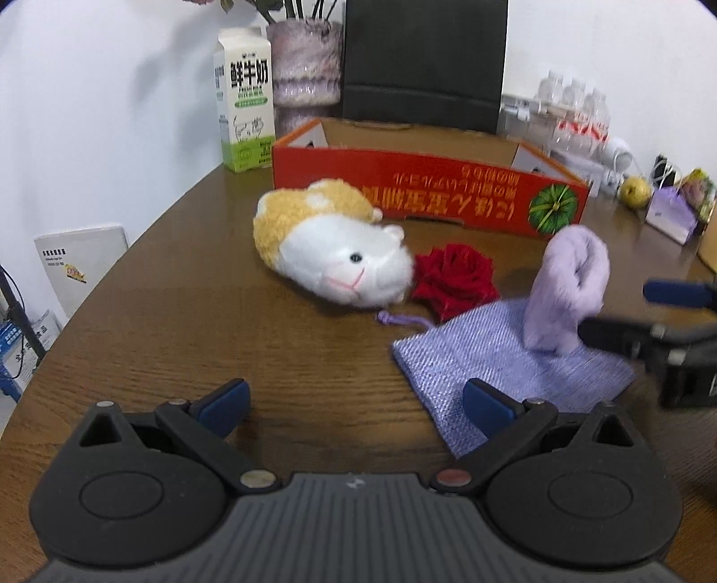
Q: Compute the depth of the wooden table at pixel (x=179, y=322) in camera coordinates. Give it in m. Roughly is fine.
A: Roughly 0.20 m.
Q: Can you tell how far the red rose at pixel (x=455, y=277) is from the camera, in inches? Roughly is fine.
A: Roughly 8 in.
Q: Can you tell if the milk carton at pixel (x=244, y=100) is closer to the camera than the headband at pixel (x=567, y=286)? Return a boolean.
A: False
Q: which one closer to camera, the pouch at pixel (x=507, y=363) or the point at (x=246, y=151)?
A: The pouch at pixel (x=507, y=363).
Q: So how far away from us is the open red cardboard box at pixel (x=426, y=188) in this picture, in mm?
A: Roughly 296 mm.
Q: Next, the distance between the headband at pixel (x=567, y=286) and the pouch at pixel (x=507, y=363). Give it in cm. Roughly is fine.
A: Roughly 5 cm.
